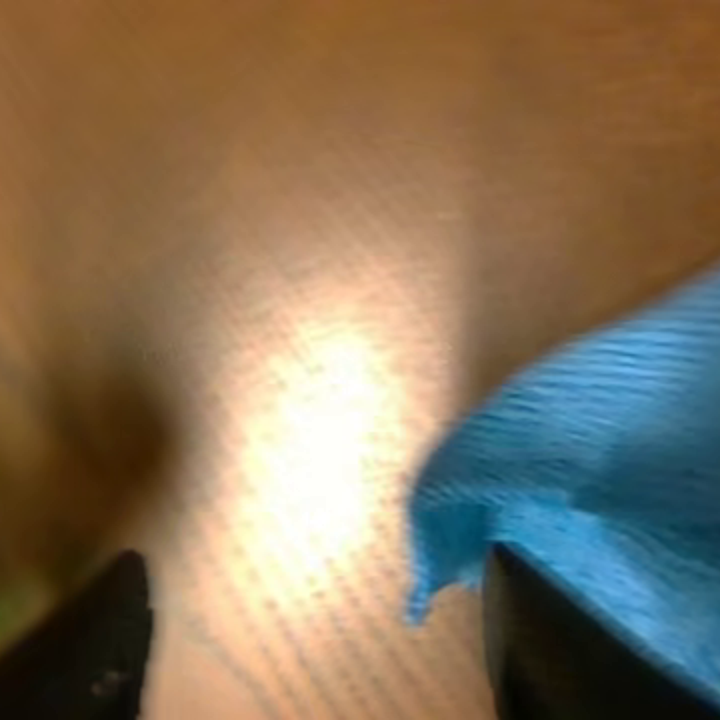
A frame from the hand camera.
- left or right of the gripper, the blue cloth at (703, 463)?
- right
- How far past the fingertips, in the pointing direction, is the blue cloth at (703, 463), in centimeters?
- 1.2 cm
